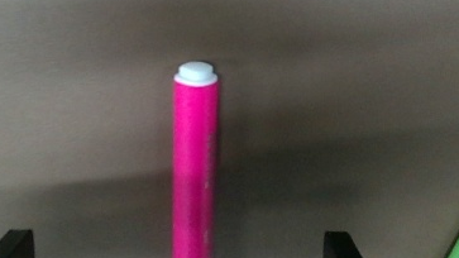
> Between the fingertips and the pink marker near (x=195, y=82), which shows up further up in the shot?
The pink marker near (x=195, y=82).
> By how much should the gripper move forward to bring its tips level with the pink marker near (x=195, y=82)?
About 0.005 m.
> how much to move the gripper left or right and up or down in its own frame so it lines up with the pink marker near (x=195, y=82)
0.005 m right, then 0.053 m up.
